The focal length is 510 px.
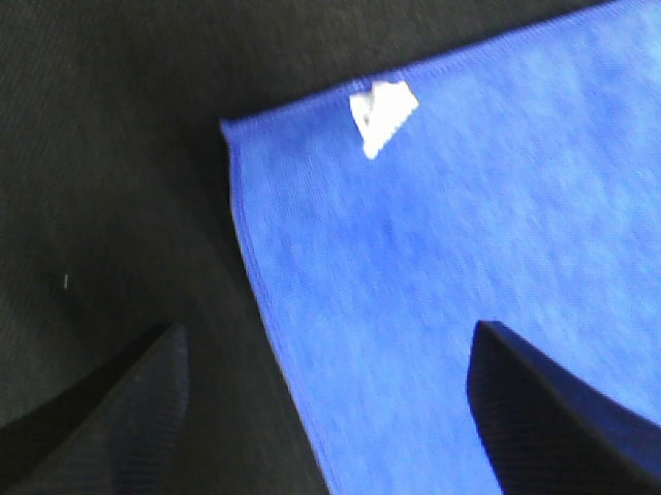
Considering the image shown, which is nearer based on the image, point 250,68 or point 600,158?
point 250,68

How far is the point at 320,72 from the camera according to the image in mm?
195

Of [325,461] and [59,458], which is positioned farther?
[325,461]

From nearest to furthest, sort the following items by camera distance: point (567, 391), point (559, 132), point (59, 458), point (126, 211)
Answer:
point (59, 458)
point (567, 391)
point (126, 211)
point (559, 132)

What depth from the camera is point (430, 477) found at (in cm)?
21.4

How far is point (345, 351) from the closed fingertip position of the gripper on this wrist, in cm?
8.4

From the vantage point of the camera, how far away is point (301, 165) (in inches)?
7.66

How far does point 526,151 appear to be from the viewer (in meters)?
0.218

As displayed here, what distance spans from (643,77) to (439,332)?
14.8cm

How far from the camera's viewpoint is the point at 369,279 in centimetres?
20.4

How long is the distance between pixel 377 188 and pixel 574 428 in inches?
5.29

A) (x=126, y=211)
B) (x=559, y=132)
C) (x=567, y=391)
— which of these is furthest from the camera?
(x=559, y=132)

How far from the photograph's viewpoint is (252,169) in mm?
190

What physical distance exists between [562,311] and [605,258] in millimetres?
32

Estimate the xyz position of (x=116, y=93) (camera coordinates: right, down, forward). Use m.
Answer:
(-0.073, -0.046, 0.177)

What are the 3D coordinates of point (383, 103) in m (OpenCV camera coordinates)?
(0.022, -0.048, 0.200)

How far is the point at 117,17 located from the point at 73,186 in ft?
0.196

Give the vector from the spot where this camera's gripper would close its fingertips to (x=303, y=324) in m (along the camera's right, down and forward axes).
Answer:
(-0.010, 0.007, 0.076)

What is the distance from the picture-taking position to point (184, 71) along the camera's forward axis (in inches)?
7.18

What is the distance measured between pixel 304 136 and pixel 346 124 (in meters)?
0.018

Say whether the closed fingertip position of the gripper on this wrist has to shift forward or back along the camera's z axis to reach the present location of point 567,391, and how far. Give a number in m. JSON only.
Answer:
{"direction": "back", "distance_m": 0.034}

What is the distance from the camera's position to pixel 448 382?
0.705 ft

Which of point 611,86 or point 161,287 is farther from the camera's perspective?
point 611,86

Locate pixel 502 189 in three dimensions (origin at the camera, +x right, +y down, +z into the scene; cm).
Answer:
(7.4, -1.5, 21.6)

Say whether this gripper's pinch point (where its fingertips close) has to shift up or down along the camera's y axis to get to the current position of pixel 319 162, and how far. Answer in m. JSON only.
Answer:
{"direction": "up", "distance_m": 0.056}

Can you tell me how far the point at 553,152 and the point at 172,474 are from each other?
200mm

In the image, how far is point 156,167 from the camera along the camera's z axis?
182 millimetres
